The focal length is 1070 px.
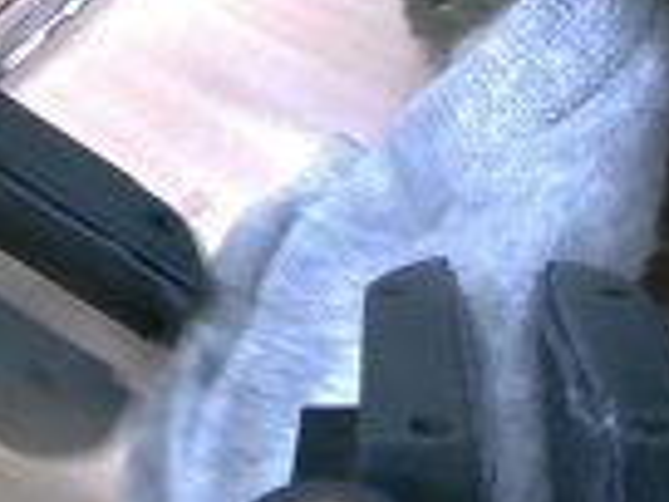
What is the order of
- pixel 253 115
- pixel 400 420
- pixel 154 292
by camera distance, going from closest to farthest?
pixel 400 420
pixel 154 292
pixel 253 115

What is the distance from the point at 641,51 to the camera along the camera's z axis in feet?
0.42

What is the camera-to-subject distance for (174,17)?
238 mm

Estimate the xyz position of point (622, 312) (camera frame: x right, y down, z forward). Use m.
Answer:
(0.023, 0.005, 0.085)

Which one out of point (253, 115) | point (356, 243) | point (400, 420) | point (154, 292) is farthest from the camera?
point (253, 115)

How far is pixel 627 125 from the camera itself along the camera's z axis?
0.347 feet

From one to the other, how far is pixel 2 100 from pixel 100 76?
3.27 inches

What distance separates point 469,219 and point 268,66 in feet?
0.40

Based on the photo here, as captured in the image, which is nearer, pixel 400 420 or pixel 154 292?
pixel 400 420

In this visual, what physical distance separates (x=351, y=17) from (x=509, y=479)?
142 mm

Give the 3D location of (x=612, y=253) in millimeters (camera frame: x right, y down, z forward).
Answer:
(27, 0, 101)

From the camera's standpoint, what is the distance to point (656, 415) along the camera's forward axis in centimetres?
7.2

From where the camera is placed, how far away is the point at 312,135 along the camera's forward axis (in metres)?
0.20

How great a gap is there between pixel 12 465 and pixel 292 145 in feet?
0.25

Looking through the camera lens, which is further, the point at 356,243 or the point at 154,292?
the point at 154,292

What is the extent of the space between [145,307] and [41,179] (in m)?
0.02

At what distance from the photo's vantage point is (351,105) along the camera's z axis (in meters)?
0.20

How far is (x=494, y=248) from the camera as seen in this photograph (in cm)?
9.9

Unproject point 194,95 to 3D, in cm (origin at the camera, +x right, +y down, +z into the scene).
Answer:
(-2.8, -3.1, 22.0)

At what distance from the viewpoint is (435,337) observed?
0.08 meters

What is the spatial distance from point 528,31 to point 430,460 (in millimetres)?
56

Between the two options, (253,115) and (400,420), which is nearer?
(400,420)

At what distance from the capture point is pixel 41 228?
152mm
